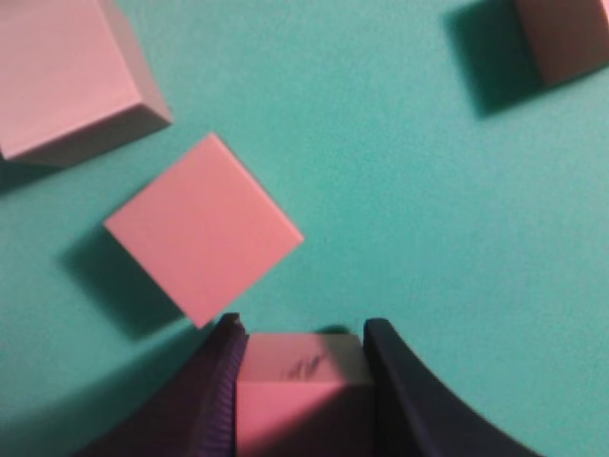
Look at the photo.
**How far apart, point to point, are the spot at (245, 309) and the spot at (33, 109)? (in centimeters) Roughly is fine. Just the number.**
7

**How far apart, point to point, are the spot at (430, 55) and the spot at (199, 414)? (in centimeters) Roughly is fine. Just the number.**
11

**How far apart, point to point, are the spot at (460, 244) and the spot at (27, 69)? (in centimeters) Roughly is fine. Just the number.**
11

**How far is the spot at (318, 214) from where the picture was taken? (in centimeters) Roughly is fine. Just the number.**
13

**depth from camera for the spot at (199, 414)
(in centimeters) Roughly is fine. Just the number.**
8

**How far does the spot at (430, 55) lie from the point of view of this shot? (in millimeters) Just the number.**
131

